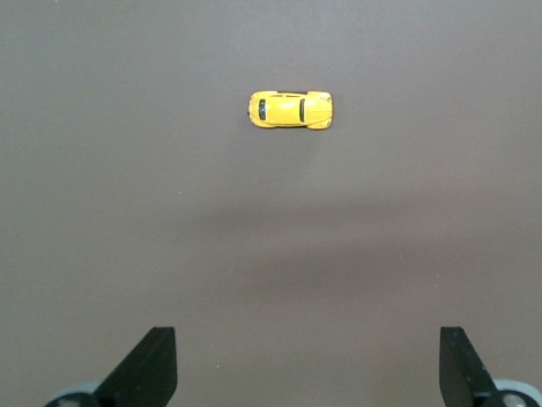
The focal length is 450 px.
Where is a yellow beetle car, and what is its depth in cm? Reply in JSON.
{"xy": [273, 108], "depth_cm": 55.3}
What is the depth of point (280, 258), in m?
0.62
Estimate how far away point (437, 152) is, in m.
0.60
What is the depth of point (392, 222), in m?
0.62
